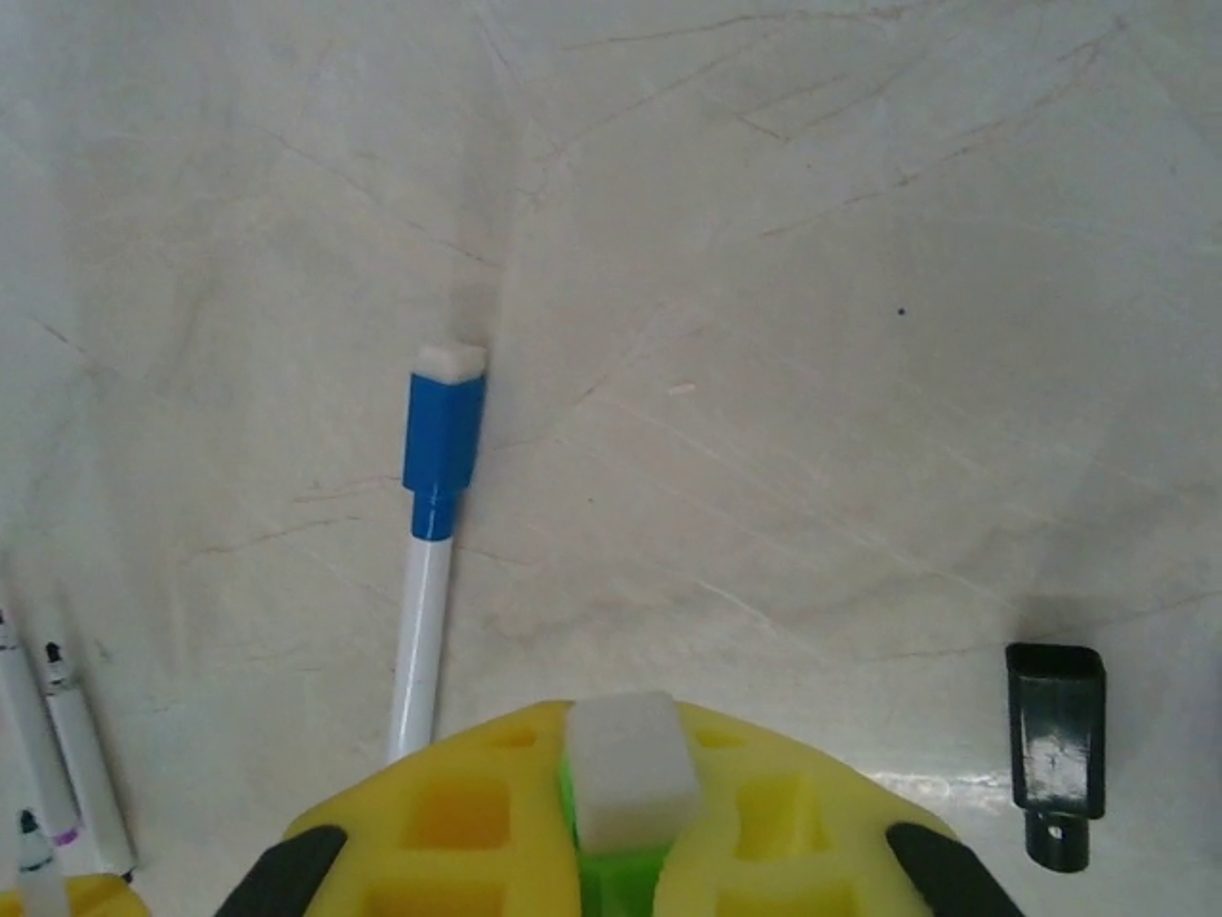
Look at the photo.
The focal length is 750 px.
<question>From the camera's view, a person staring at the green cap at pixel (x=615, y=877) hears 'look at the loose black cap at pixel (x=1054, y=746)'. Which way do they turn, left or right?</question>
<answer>right</answer>
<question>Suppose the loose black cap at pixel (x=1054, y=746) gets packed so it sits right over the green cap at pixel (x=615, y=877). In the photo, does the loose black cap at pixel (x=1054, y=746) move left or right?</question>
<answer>left</answer>
